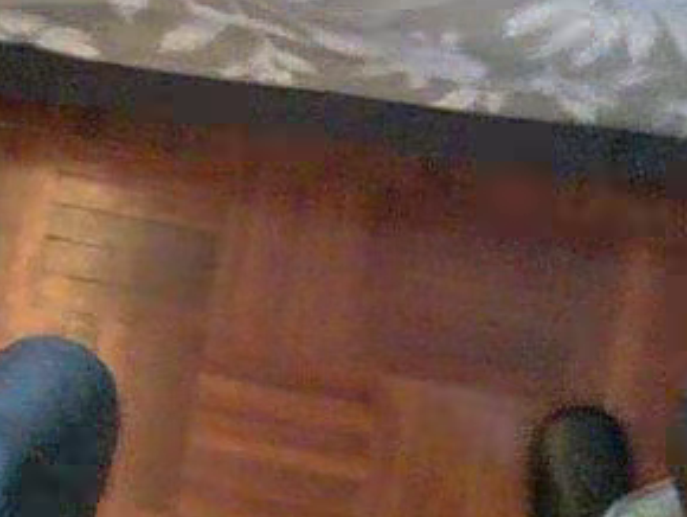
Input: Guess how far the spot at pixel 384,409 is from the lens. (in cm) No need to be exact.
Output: 65
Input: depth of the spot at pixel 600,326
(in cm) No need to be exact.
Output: 66
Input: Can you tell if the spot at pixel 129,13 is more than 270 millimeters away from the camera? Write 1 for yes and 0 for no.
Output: 1
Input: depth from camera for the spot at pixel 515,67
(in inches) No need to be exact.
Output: 17
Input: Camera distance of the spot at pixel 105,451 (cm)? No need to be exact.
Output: 10
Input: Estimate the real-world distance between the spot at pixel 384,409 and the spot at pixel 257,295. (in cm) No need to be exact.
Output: 12
